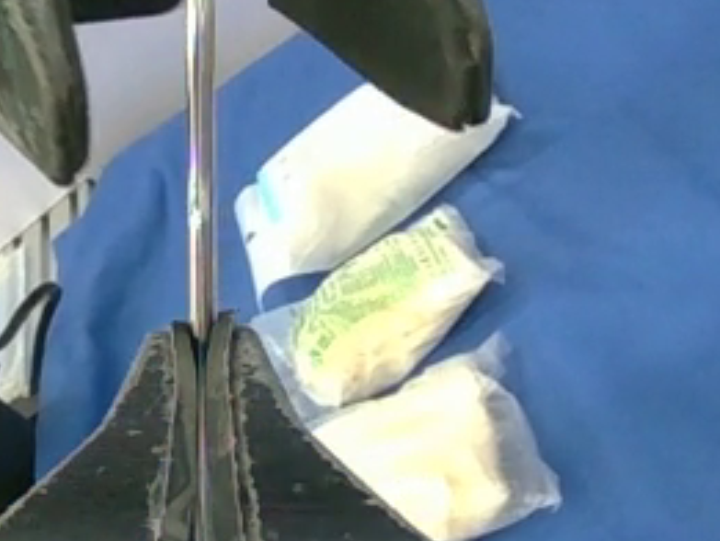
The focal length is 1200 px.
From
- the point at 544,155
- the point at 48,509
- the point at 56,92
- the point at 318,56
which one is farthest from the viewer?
the point at 318,56

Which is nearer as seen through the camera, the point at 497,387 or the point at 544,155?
the point at 497,387

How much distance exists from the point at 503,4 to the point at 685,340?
11.28 inches

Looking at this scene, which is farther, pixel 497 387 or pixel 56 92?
pixel 497 387

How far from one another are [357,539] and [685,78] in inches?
19.58

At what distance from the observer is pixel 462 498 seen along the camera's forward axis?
0.452m

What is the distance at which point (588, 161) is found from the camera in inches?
21.79

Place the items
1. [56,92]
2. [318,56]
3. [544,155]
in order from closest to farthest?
[56,92], [544,155], [318,56]

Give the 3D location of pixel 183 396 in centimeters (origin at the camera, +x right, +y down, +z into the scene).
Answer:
(-1.7, 1.2, 11.6)

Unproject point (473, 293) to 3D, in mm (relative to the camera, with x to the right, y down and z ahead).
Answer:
(46, 9, 518)

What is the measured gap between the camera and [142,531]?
83 mm

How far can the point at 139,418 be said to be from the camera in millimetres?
108

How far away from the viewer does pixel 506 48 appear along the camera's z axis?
64.8 centimetres

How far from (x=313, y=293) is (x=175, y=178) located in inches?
10.60

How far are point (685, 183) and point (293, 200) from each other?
192mm

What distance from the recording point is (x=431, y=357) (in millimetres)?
532

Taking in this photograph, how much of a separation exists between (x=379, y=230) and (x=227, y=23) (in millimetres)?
305

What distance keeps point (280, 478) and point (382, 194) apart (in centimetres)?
50.7

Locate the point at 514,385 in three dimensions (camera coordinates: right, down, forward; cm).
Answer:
(6.0, 4.5, 49.2)

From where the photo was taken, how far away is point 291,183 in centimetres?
60.8

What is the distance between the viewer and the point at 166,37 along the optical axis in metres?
0.853

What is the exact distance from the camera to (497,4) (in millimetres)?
682
